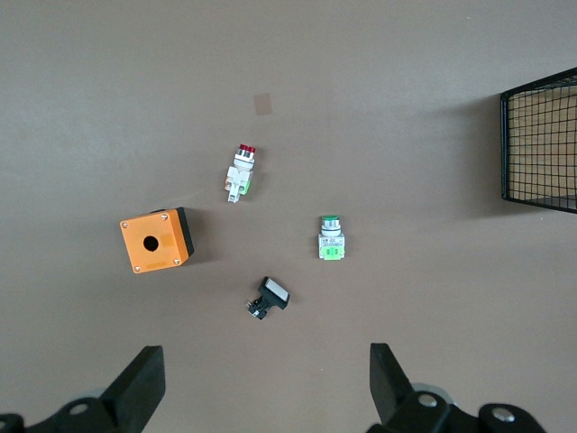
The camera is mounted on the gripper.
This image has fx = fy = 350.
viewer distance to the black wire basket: 49.1 centimetres
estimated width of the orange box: 8.9 centimetres
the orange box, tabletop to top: 6.5 centimetres
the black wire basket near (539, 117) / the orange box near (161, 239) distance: 55.8 centimetres
